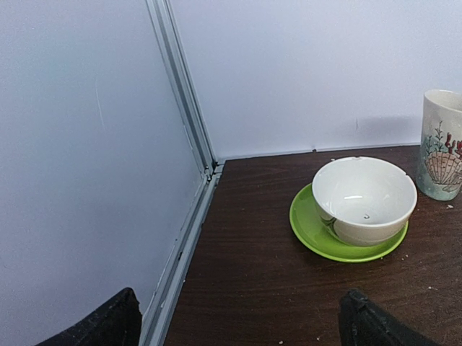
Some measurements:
Q1. Should an alarm that triggers when the shell-print mug is right of the gripper in the camera view stay silent?
A1. No

Q2. In a sideways sweep starting at the far right edge of the camera view, does the gripper line up with the shell-print mug before or after its current spot?
A2. Before

